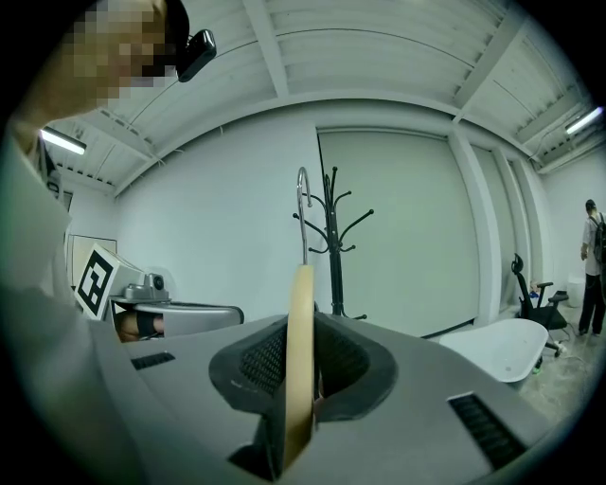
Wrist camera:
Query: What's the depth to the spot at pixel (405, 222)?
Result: Maybe 1.031 metres.
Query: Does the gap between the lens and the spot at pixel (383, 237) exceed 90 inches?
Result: Nope
